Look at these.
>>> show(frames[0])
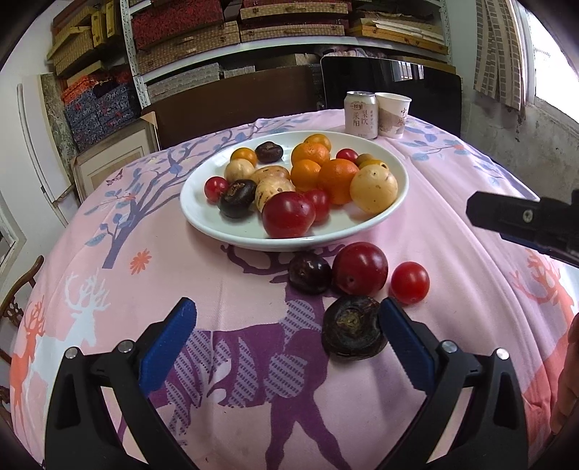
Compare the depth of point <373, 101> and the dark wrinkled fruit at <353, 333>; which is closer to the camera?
The dark wrinkled fruit at <353, 333>, it seems.

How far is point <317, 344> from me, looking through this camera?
I'd estimate 5.1 in.

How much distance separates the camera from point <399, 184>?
About 7.8 in.

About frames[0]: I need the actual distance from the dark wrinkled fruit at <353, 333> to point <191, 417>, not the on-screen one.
Just about 4.5 in.

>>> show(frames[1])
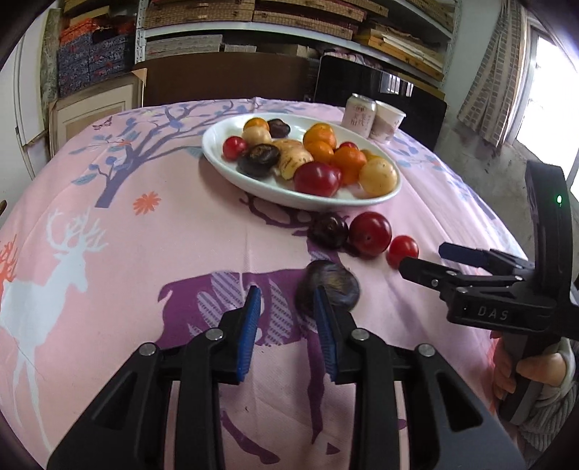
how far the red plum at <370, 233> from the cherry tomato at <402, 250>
I'd say 1.5 in.

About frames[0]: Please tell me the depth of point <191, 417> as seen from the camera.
The camera is 3.9 in from point <191, 417>.

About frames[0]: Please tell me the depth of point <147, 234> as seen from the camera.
Approximately 9.4 in.

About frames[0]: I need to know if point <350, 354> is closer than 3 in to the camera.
No

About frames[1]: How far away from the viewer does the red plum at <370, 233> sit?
It's about 6.8 in away.

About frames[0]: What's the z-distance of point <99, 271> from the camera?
Maybe 7.9 in.

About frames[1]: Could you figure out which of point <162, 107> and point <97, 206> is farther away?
Point <162, 107> is deeper.

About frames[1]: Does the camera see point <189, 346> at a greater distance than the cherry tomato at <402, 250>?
No

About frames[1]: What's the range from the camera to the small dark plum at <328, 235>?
Looks like 6.9 in.

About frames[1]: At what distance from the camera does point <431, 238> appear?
8.9 in from the camera.

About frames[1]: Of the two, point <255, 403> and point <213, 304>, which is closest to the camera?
Point <255, 403> is closer.

